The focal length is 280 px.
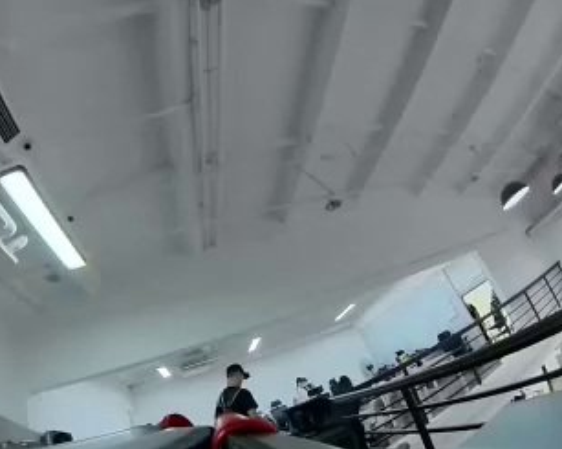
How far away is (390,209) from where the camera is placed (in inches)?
215.14

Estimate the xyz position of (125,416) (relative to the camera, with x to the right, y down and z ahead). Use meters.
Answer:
(-3.766, 4.732, 5.093)

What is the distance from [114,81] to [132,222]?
5.490 ft

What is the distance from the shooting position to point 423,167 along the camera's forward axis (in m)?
5.57

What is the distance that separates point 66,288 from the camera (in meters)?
2.98

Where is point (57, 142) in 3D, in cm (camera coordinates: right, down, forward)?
(-187.8, -83.2, 197.2)

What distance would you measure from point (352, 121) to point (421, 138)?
170.2 centimetres

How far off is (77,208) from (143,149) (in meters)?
0.96

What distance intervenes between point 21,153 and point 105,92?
904mm

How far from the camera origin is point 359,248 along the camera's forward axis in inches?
187.65

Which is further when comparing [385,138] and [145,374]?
[145,374]

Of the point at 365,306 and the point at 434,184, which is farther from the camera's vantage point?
the point at 365,306

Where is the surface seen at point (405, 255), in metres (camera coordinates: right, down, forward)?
(2.224, 0.486, 4.937)

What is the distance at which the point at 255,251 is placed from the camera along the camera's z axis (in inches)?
165.72

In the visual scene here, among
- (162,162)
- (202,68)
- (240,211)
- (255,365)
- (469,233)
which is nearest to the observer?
(202,68)

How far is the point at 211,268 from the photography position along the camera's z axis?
3874 mm

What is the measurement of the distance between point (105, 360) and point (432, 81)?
19.353ft

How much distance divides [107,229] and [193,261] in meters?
1.33

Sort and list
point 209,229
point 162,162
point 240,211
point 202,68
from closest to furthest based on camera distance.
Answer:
1. point 202,68
2. point 162,162
3. point 209,229
4. point 240,211

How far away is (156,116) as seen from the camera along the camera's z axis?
226.3 centimetres

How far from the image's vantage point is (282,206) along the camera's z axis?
409.5 centimetres

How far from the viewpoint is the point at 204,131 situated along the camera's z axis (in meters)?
2.54

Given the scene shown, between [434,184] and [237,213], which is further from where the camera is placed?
[434,184]
